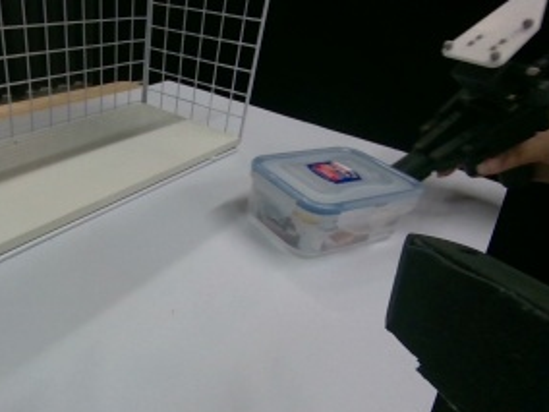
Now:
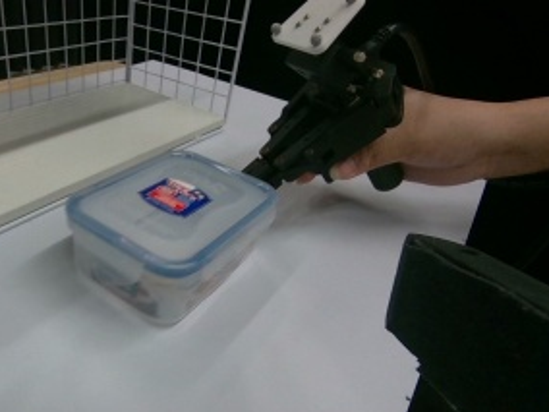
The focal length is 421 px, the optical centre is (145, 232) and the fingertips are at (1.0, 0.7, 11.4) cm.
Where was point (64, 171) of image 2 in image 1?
[86, 189]
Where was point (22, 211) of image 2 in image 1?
[44, 229]
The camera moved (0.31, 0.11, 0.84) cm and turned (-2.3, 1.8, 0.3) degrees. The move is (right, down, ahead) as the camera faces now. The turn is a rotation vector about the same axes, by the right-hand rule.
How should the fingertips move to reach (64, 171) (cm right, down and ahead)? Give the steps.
Same point in image 1: (86, 189)
Lens distortion: small
Corrected for the turn = (86, 189) rotated by (2.3, -1.8, -0.3) degrees = (72, 172)
Shift in x = 72 - 64 = 8 px, too small to triangulate
Depth by eye ≈ 35.1 cm
Right of the camera = (x - centre x) × depth / focal length = (64 - 145) × 35.1 / 421 = -6.8 cm
Down from the camera = (y - centre y) × depth / focal length = (171 - 232) × 35.1 / 421 = -5.1 cm
Offset = (right, down, depth) - fingertips = (-6.8, -5.1, 35.1) - (1.0, 0.7, 11.4) = (-7.8, -5.8, 23.7) cm
Would the fingertips close on that exact spot? no
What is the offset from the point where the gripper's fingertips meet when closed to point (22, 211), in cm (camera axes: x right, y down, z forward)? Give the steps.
Same point in image 1: (44, 229)
Lens distortion: small
Corrected for the turn = (44, 229) rotated by (2.3, -1.8, -0.3) degrees = (30, 213)
Shift in x = 30 - 22 = 8 px, too small to triangulate
Depth by eye ≈ 30.7 cm
Right of the camera = (x - centre x) × depth / focal length = (22 - 145) × 30.7 / 421 = -9.0 cm
Down from the camera = (y - centre y) × depth / focal length = (211 - 232) × 30.7 / 421 = -1.5 cm
Offset = (right, down, depth) - fingertips = (-9.0, -1.5, 30.7) - (1.0, 0.7, 11.4) = (-10.0, -2.2, 19.3) cm
Would the fingertips close on that exact spot? no
